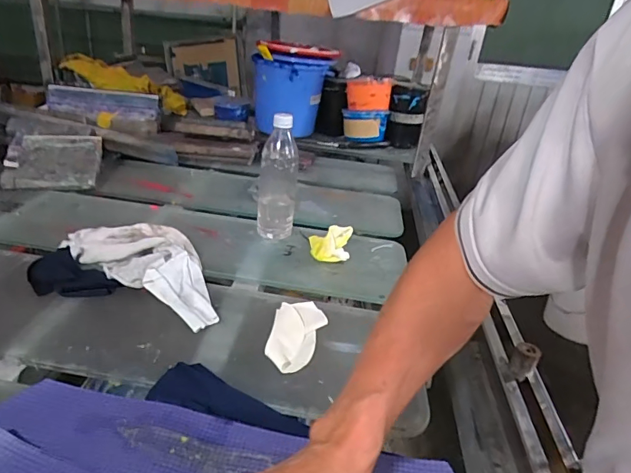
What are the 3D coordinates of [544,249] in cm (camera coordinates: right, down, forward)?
(14.9, 0.9, 30.5)

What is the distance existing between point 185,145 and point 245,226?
0.374m

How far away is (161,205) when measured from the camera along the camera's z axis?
843mm

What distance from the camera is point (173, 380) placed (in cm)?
45.5

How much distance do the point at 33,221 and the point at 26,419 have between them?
0.396 meters

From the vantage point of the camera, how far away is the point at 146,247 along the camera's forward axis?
2.123ft

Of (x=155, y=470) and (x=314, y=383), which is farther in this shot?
(x=314, y=383)

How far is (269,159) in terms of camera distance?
2.305ft

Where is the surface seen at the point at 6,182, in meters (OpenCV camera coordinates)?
(-0.577, -0.101, 0.811)

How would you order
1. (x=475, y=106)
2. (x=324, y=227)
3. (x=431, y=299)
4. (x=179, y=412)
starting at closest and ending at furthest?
1. (x=431, y=299)
2. (x=179, y=412)
3. (x=324, y=227)
4. (x=475, y=106)

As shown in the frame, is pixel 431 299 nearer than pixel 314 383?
Yes

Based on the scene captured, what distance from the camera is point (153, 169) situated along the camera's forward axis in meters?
0.983

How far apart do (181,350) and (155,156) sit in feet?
2.008

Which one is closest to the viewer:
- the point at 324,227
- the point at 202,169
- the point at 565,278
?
the point at 565,278

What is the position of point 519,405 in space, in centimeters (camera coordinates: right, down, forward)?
(20.1, 16.8, 46.1)

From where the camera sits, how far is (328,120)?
3.914ft

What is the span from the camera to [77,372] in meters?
0.463

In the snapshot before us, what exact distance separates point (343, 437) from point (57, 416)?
0.890 feet

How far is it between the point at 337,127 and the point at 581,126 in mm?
1025

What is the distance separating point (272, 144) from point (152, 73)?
81.1 centimetres

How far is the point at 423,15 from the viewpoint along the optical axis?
0.915 m

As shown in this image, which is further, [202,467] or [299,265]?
[299,265]

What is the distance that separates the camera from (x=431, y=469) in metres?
0.402
